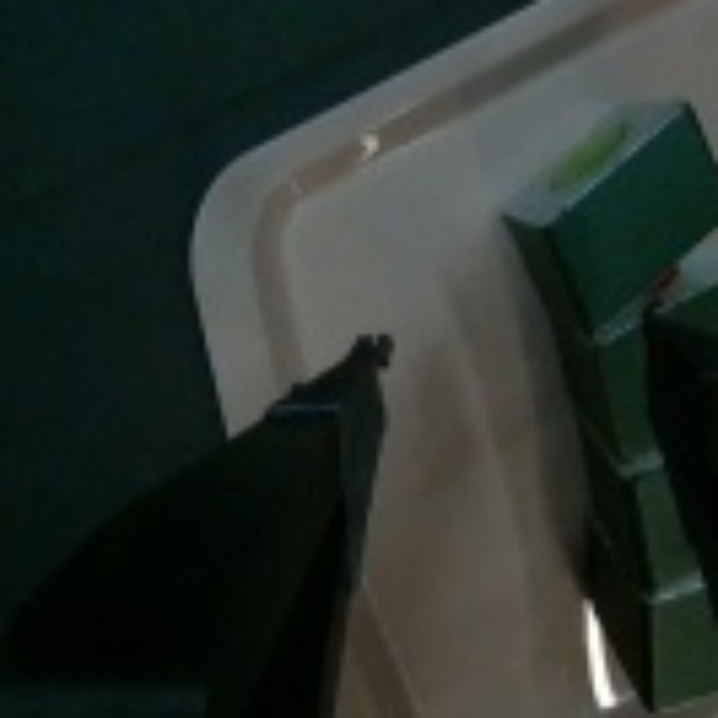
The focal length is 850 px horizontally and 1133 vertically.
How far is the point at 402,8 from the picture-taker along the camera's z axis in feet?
0.608

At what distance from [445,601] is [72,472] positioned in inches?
3.50

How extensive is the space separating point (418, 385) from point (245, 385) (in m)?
0.040

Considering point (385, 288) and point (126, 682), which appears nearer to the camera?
point (126, 682)

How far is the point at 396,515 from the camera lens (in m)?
0.207

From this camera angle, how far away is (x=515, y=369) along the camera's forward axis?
0.663ft

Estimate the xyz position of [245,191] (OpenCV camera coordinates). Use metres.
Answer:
(-0.024, -0.027, 0.185)

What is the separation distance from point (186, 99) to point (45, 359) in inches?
2.07

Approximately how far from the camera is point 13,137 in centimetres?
18.8

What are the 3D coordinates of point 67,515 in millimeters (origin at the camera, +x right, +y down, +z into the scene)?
(-64, 26, 203)

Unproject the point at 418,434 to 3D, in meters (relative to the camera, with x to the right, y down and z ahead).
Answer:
(0.015, 0.013, 0.204)

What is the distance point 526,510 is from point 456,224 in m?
0.056

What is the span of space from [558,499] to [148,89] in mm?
120

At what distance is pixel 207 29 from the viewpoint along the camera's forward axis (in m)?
0.185

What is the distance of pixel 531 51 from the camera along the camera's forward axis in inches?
7.34

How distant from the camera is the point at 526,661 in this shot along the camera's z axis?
0.707ft

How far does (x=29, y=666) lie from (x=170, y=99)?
12.6 cm

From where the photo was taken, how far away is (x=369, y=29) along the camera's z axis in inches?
7.32

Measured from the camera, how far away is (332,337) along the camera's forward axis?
19.8cm

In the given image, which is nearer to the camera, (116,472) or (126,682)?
(126,682)

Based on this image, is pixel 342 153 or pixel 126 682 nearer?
pixel 126 682
